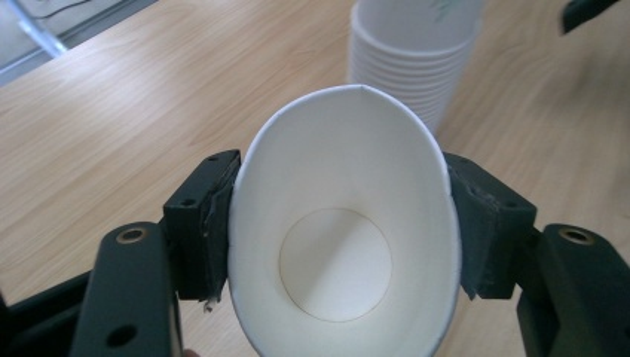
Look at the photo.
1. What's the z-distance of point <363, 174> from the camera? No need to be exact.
approx. 12 centimeters
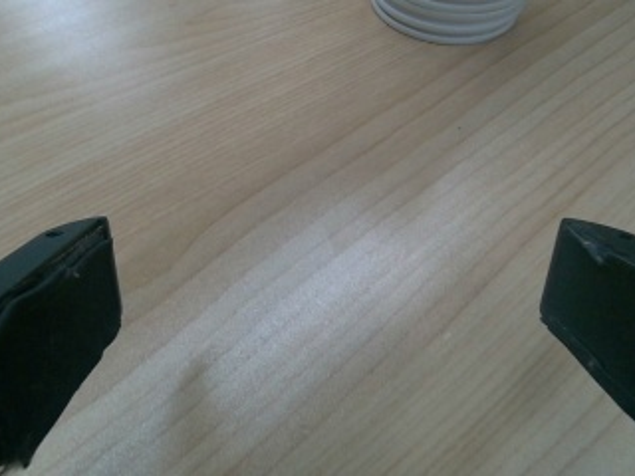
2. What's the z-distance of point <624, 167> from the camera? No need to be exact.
approx. 16 centimeters
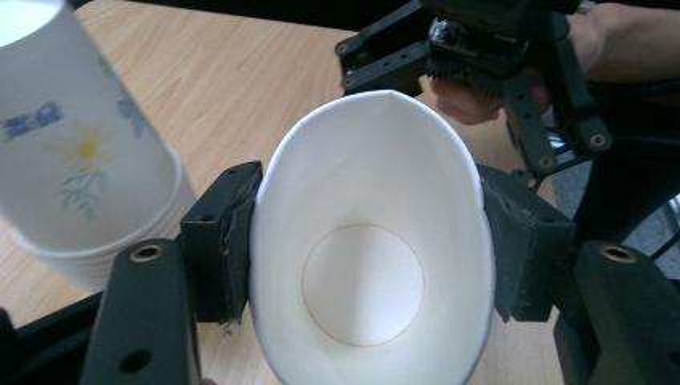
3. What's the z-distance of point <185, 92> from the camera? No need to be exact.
approx. 37 centimeters
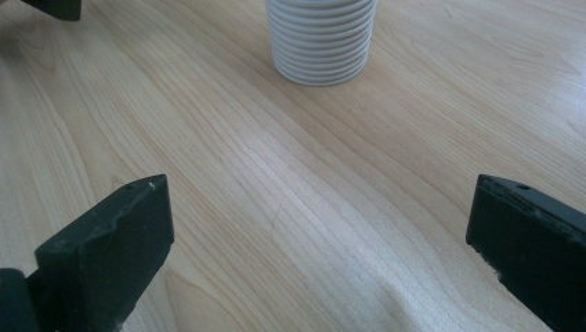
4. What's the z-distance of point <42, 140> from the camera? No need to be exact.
approx. 20 centimeters
